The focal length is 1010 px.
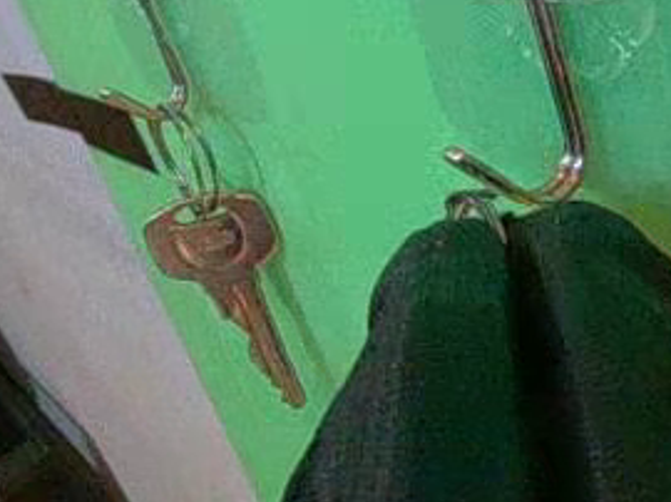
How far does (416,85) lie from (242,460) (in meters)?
0.223

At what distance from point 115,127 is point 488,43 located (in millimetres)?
147

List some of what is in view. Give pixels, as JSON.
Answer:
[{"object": "clear-backed metal hook", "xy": [560, 95]}]

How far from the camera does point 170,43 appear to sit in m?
0.186

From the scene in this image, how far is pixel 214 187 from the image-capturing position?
0.201 m

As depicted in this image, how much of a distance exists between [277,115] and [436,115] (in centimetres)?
4.6

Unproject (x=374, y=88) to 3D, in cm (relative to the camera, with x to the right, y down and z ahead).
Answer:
(0.5, -2.3, 13.8)

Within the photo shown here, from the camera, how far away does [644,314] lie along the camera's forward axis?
0.082 m

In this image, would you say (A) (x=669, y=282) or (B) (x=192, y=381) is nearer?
(A) (x=669, y=282)

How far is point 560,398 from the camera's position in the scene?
0.074 m

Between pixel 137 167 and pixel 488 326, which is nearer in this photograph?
pixel 488 326

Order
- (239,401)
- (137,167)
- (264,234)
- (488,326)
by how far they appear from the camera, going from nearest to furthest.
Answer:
(488,326)
(264,234)
(137,167)
(239,401)

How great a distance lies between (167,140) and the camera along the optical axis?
0.702ft

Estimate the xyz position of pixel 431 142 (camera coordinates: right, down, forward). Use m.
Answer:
(0.013, -0.015, 0.134)

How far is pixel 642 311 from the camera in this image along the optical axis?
0.082m

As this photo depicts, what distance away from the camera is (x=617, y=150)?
10.6 centimetres

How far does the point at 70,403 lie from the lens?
61.9 centimetres
